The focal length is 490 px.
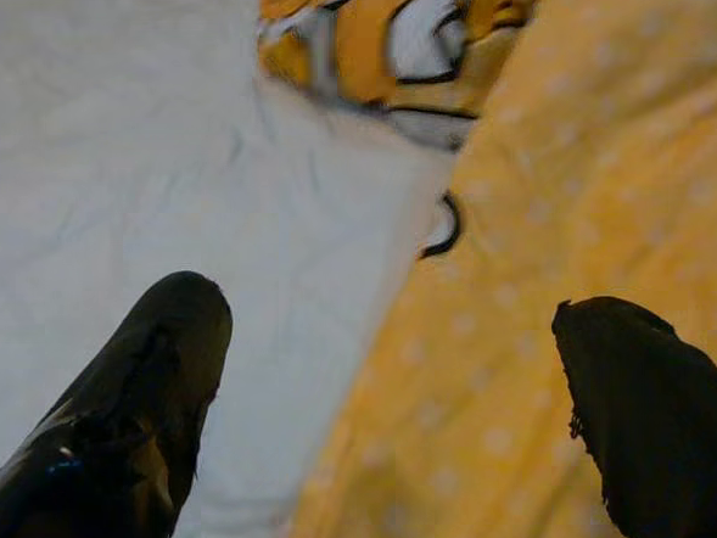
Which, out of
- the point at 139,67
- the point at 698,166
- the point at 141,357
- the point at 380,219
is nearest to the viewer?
the point at 141,357

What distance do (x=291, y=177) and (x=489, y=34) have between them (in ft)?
0.528

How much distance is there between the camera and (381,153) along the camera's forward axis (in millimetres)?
365

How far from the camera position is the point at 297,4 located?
21.23 inches

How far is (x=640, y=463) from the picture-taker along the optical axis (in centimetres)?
7.5

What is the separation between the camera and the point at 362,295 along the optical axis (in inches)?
11.12

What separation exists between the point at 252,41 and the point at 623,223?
0.426 m

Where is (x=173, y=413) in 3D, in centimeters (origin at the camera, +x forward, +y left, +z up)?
(7.2, 2.7, -2.1)

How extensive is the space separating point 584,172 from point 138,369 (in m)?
0.246

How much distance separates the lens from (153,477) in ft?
0.218

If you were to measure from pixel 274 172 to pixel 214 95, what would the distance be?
140 mm

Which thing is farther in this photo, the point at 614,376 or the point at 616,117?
the point at 616,117

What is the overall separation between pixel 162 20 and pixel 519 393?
1.940ft

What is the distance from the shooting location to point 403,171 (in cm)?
34.9

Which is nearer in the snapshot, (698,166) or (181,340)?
(181,340)

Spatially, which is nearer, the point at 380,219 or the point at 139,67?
the point at 380,219

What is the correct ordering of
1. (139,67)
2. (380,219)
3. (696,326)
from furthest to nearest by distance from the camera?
(139,67) > (380,219) > (696,326)

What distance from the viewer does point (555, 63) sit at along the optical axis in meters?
0.262

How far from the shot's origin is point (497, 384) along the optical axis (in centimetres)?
21.6

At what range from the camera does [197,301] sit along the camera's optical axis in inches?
3.55

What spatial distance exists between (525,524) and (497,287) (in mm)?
100

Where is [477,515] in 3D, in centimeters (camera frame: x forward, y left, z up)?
(19.3, -4.6, -9.6)

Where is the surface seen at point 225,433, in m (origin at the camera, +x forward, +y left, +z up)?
(0.244, 0.065, -0.081)
